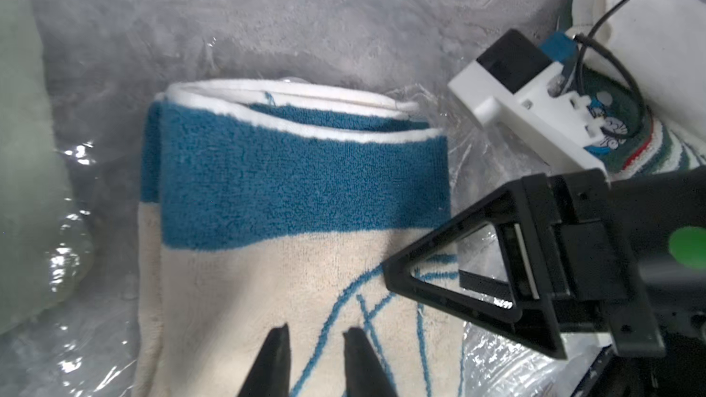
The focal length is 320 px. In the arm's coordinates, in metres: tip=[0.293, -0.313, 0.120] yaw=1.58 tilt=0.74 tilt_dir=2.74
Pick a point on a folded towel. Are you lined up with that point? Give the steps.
Folded towel: pixel (263, 252)
Where the gripper would land, going straight down: (271, 306)
Error right in the picture ≈ -0.006 m
Error up in the picture ≈ 0.024 m
Picture right, in the arm's axes = (cos(yaw), sin(yaw)) = (cos(1.58), sin(1.58)) = (-0.009, 1.000)
Picture up, in the arm's axes = (-sin(yaw), cos(yaw)) = (-1.000, -0.009)
Move = error right * picture right + error up * picture up = -0.006 * (-0.009, 1.000) + 0.024 * (-1.000, -0.009) = (-0.024, -0.006) m
Target = tip + move = (0.293, -0.313) + (-0.024, -0.006) = (0.269, -0.319) m
Distance to move = sqrt((-0.024)^2 + (-0.006)^2) = 0.025 m
Lined up (within 0.02 m)? 0.025 >= 0.02, so no
